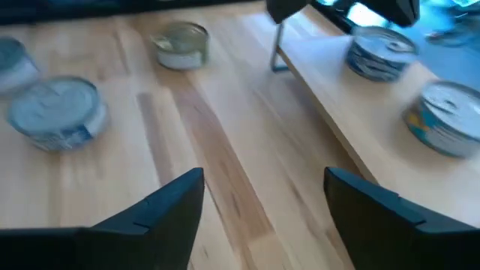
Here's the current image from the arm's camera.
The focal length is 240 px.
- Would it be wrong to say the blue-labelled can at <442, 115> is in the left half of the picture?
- yes
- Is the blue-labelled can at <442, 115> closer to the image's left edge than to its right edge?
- no
